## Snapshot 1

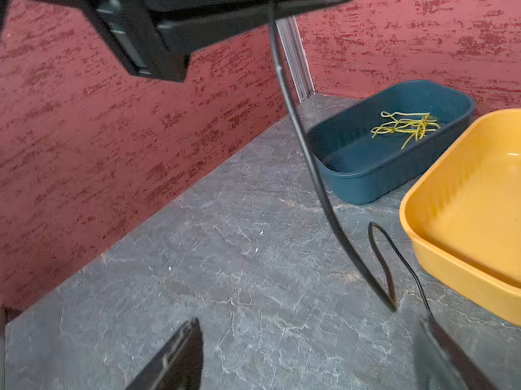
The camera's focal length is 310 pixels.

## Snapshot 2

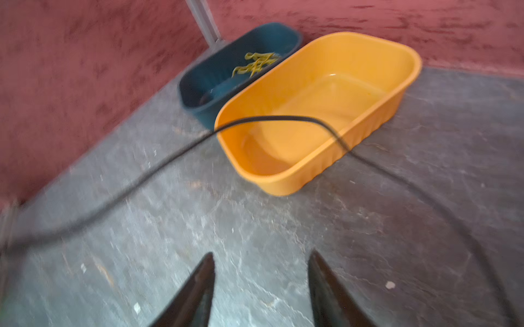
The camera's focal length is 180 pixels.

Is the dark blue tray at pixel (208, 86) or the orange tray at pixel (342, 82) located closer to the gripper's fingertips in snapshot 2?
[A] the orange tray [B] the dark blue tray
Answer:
A
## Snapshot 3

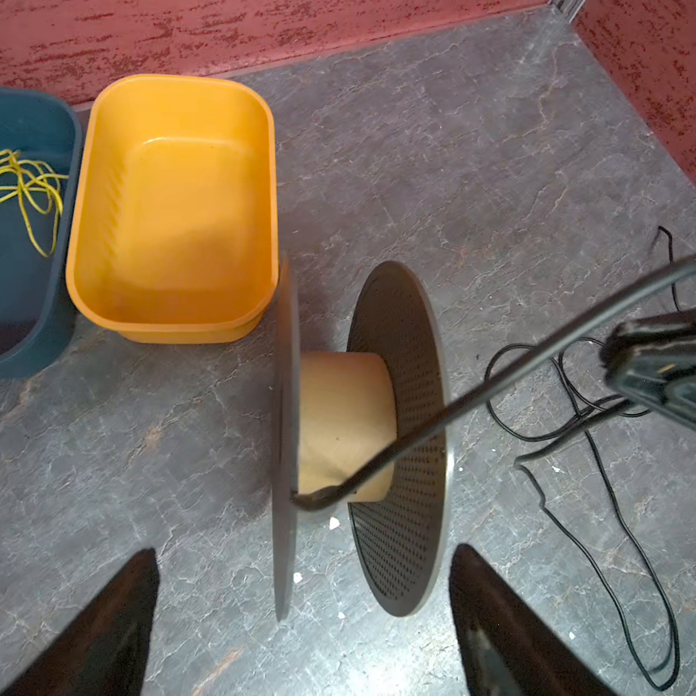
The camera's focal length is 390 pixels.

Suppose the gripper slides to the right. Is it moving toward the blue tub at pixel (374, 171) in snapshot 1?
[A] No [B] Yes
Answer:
B
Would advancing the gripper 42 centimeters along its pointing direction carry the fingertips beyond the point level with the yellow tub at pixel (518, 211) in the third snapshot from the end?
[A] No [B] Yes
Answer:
B
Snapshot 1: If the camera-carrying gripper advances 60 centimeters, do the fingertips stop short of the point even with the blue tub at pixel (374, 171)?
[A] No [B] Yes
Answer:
A
